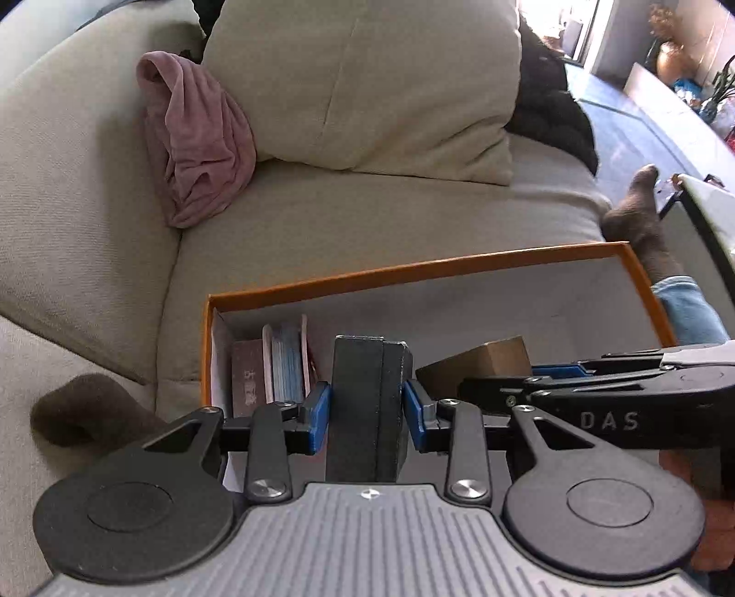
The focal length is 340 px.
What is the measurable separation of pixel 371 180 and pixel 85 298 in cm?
30.6

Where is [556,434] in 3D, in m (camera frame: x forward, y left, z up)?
(0.078, -0.050, -0.034)

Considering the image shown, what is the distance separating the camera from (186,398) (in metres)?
0.26

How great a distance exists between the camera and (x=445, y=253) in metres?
0.32

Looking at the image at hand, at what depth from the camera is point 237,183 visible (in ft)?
1.11

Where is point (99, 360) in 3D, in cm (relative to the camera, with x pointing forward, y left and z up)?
(22.5, 23.5, -4.7)

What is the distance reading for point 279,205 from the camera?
34.1 cm

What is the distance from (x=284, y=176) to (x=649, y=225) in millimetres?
485

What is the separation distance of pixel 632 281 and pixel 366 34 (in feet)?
1.21

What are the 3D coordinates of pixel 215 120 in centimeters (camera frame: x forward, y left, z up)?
(28.3, 15.8, 18.9)

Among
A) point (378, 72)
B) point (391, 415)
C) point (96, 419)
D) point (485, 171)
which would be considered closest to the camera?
point (391, 415)

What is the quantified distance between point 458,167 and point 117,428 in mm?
400

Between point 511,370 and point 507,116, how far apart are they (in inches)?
13.86

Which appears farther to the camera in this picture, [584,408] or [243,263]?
[243,263]

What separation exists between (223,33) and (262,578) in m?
0.49

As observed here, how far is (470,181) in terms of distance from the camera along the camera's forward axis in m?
0.36

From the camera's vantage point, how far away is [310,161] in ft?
1.15

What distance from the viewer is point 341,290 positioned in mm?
185

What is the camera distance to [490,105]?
0.34m

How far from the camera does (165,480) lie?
0.06 metres

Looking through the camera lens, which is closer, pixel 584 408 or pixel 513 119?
pixel 584 408

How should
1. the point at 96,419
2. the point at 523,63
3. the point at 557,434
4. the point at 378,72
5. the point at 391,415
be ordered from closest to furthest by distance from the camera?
the point at 557,434 → the point at 391,415 → the point at 96,419 → the point at 378,72 → the point at 523,63

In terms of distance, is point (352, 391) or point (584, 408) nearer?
point (584, 408)
